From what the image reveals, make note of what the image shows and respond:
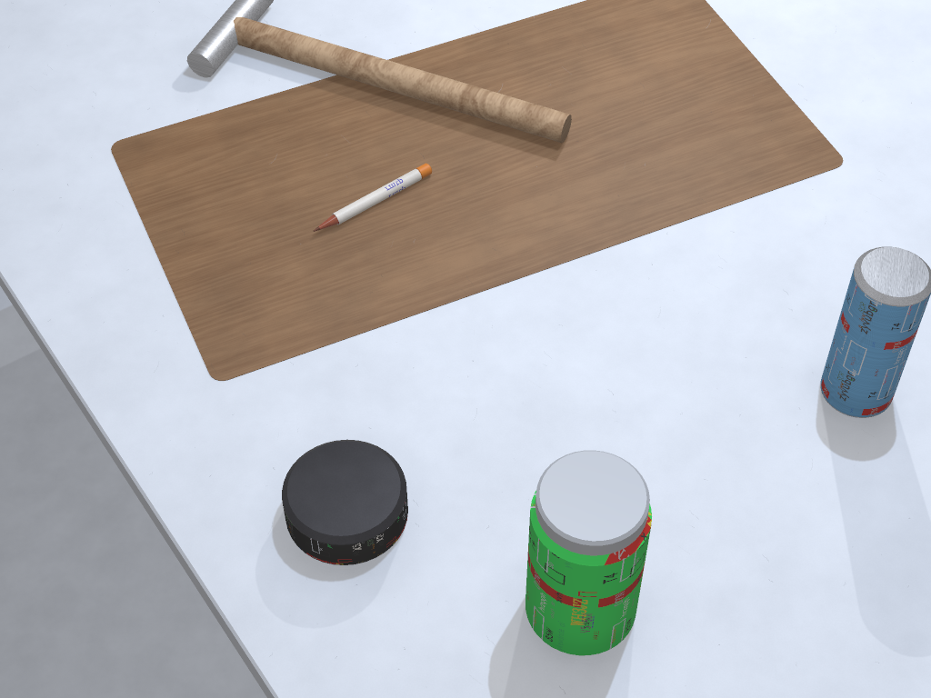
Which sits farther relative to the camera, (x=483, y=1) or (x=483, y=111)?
(x=483, y=1)

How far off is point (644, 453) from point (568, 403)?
6.9 centimetres

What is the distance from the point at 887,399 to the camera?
42.69 inches

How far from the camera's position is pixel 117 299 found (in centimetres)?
117.3

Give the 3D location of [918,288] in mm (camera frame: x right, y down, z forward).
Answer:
(301, -40, 999)

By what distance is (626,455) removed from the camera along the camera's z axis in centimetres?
107.9

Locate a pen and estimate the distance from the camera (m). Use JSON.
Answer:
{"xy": [376, 196], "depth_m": 1.228}

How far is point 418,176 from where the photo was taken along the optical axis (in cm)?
124.4

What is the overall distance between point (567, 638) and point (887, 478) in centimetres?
27.3

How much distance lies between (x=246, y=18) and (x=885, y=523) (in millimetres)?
710

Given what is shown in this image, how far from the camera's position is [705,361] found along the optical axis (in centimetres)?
113.2

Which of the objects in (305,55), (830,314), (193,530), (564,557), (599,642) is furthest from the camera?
(305,55)

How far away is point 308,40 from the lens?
1.326m

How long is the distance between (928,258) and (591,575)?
18.45 inches

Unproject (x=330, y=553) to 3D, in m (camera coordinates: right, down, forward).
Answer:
(-0.090, 0.137, 1.008)

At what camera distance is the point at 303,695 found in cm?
96.4

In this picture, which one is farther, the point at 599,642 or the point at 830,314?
the point at 830,314

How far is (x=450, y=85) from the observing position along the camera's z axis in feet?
4.224
